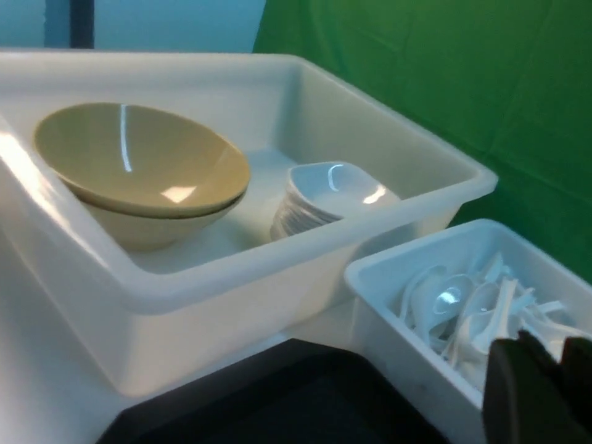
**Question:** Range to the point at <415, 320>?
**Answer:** 22.8 inches.

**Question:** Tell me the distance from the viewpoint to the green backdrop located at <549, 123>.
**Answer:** 26.1 inches.

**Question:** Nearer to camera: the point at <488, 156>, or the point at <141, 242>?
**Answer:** The point at <141, 242>.

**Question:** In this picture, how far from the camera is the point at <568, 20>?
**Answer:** 24.6 inches.

